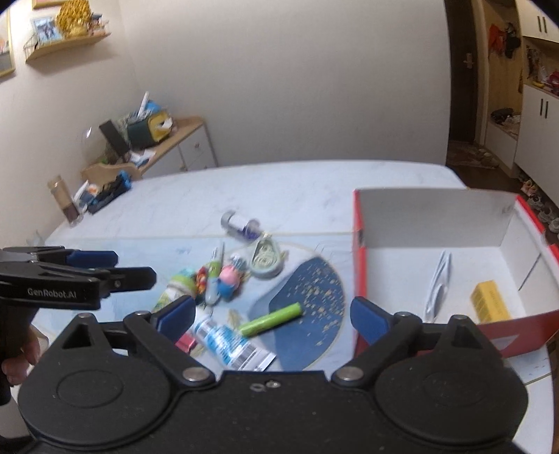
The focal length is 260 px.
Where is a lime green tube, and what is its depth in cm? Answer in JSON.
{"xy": [271, 320], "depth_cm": 31.1}
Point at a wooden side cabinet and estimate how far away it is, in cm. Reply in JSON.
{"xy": [182, 140], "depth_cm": 107.5}
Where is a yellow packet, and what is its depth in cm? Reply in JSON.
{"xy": [489, 304], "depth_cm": 23.0}
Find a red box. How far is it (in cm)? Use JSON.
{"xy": [360, 244], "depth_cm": 26.7}
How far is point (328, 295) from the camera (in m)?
0.342
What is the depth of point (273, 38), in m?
0.930
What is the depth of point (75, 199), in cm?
69.6
